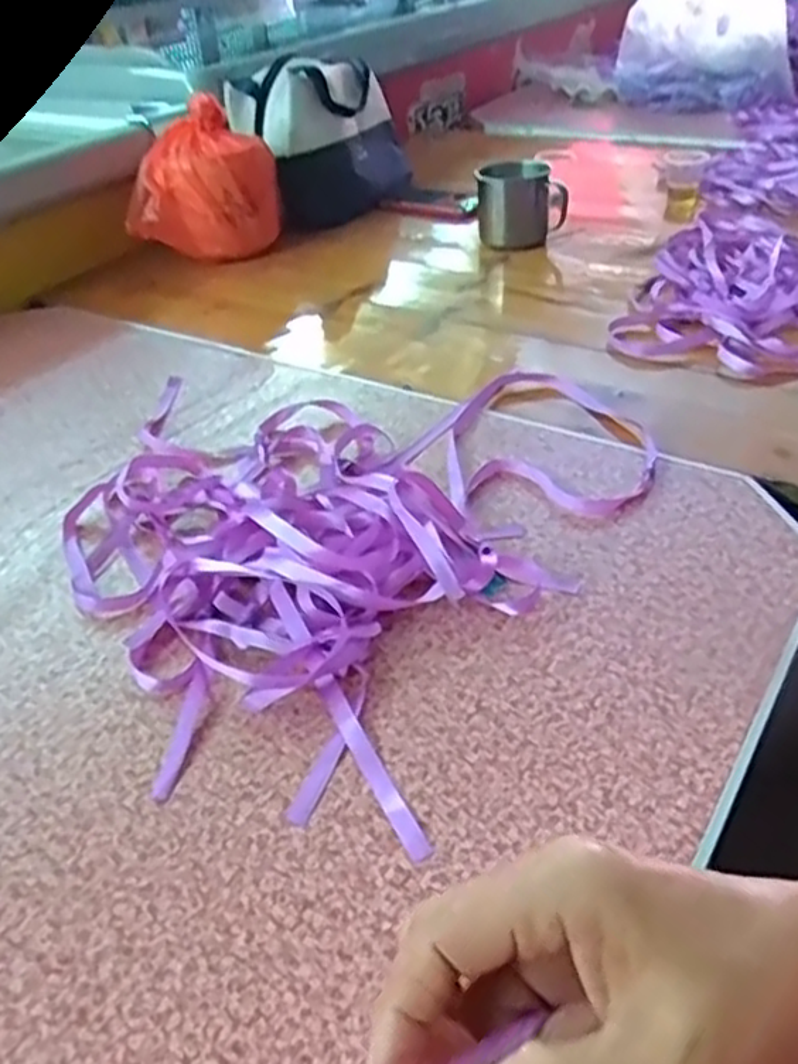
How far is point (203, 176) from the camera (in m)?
0.928
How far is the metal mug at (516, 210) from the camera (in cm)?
96.7
